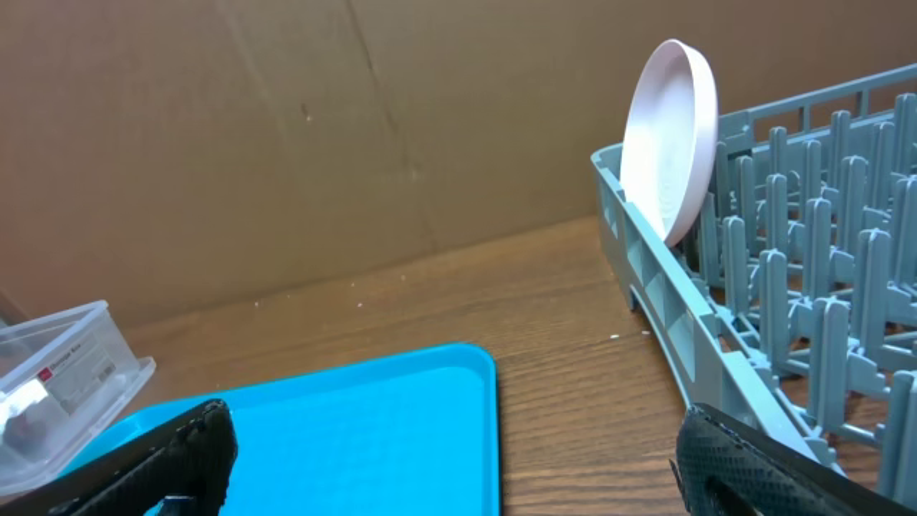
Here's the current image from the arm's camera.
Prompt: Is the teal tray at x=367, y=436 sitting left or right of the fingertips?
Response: Left

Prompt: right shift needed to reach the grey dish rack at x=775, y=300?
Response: Yes

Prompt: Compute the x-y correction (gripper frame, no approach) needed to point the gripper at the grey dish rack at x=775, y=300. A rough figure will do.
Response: 19 centimeters right; 7 centimeters down

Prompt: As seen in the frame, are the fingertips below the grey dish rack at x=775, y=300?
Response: Yes

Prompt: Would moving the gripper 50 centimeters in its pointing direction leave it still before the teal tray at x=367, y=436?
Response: No

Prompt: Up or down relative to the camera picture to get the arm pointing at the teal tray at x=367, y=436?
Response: Down

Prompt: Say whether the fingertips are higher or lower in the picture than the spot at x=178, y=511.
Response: Higher

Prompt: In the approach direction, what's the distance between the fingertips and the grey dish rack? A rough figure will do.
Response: Roughly 17 centimeters

